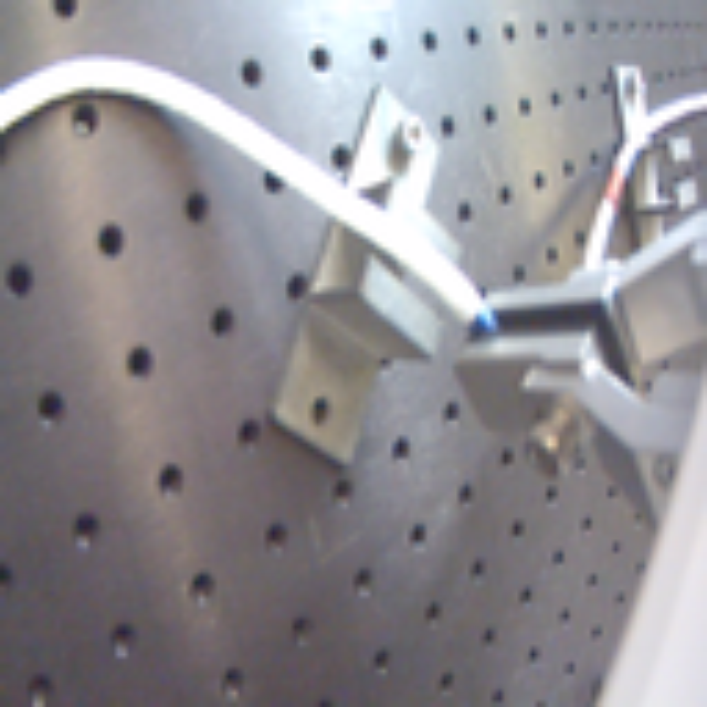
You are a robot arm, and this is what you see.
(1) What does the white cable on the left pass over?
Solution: It passes over a bent metal bracket.
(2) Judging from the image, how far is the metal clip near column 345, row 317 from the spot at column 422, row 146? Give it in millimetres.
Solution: 56
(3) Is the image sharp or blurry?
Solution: The image is rather blurry, with little fine detail.
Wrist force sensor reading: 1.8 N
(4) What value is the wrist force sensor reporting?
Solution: The wrist force sensor reports 1.8 N.
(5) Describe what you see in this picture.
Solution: A metal surface covered in rows of holes has metal brackets on it, with white cables running across and a grey mechanical part at the right.
